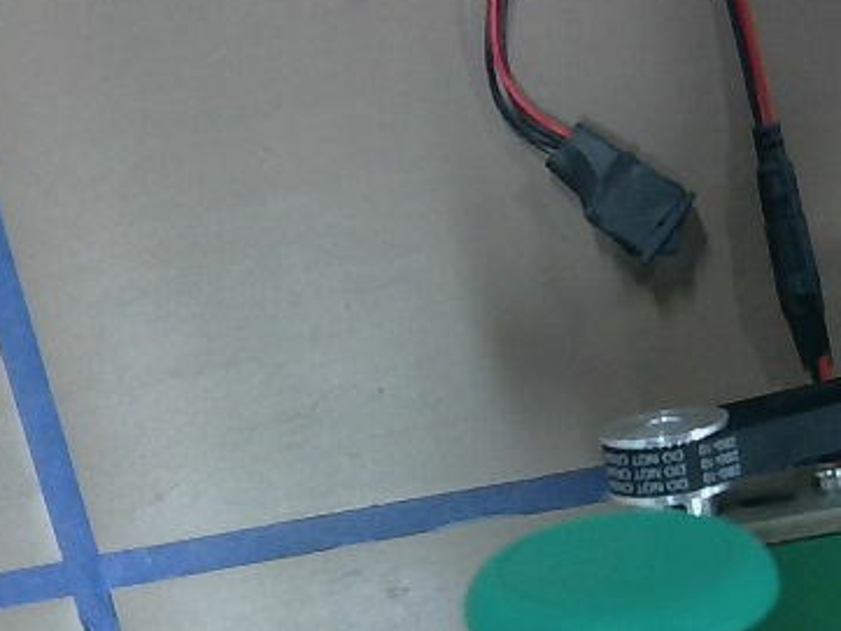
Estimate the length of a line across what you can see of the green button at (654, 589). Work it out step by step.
Physical span ≈ 4.0 cm
Edges: (466, 604), (777, 580)
Apparent span = sqrt((777 - 466)^2 + (604 - 580)^2) = 312 px
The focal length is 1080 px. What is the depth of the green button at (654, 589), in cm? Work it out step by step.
Distance from the camera = focal length * physical span / apparent span = 1080 * 4.0 / 312 = 13.8 cm
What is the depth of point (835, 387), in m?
0.242
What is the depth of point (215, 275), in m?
0.278
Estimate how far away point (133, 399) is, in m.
0.284
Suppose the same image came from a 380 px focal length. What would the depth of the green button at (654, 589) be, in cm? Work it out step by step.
Distance from the camera = focal length * physical span / apparent span = 380 * 4.0 / 312 = 4.9 cm
